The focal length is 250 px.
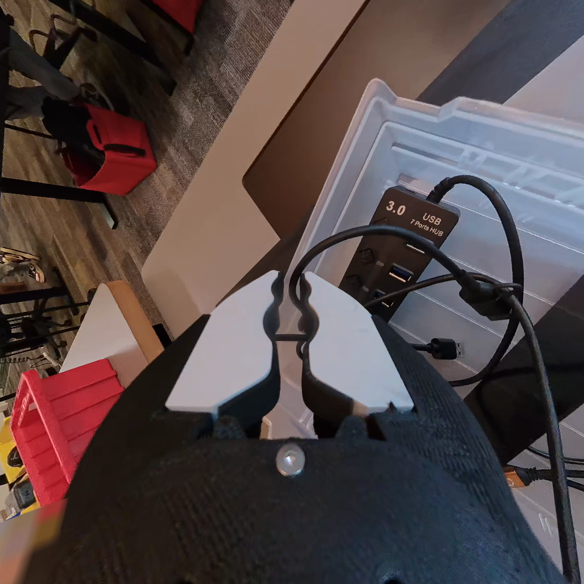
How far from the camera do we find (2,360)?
9.023 feet

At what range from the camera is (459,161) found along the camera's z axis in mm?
134

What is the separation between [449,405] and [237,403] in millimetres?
56

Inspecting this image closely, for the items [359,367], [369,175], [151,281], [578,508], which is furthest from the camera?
[151,281]

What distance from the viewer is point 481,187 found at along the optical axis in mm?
121

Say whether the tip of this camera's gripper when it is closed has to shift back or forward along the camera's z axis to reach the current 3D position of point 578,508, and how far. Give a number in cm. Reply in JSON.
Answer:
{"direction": "forward", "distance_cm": 3.6}

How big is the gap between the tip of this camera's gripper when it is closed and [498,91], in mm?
192

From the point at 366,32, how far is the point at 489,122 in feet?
0.579

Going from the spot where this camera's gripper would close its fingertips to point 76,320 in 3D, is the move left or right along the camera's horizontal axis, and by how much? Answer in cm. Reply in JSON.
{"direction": "left", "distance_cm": 221.3}

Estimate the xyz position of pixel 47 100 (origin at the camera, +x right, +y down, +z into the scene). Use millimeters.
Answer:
(-1245, -974, 1246)

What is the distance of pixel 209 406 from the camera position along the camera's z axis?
0.063 meters

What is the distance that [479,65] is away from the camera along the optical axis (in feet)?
0.555

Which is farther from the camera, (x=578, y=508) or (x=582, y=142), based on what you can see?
(x=578, y=508)

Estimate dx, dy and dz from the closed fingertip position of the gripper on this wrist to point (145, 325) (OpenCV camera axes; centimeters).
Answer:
(-23.4, 6.3, 24.8)

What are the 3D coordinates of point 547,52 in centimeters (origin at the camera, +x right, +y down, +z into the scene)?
(15.9, -14.9, 15.3)

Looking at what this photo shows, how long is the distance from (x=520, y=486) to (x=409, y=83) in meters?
0.328

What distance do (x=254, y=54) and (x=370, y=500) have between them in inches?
56.39

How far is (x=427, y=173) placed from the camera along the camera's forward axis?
16.5 cm

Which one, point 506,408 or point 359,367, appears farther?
point 506,408

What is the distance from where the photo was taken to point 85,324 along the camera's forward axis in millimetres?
463

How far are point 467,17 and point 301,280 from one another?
22.2 centimetres

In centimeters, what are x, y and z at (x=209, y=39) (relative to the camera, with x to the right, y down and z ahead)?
(-37.5, -115.2, 111.6)

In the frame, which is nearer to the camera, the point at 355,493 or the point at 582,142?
the point at 355,493

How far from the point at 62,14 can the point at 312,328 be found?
2970mm

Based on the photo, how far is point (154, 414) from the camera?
2.42 inches

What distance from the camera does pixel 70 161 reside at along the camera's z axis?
141.2 centimetres

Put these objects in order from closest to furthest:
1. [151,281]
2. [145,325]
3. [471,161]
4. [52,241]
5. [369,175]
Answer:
[471,161] < [369,175] < [145,325] < [151,281] < [52,241]
